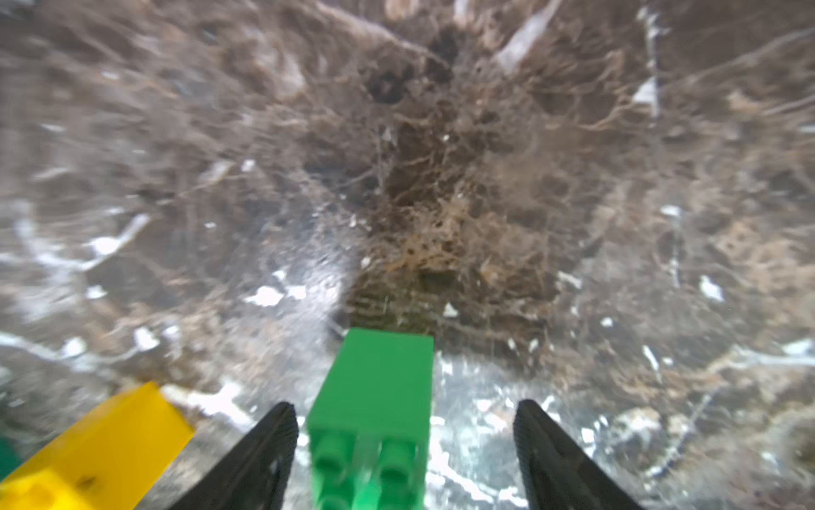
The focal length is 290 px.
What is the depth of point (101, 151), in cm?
9.4
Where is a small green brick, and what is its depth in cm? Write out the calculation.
Position in the image: (375, 389)
Edge pixels: (307, 417), (430, 423)
Size in the image = √((430 - 307)² + (423 - 417)²) = 123 px
True size ≈ 3.2 cm
Distance from the camera = focal length × true size / size in the image = 290 × 3.2 / 123 = 7.5 cm
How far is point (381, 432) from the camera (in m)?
0.072
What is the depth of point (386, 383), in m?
0.084
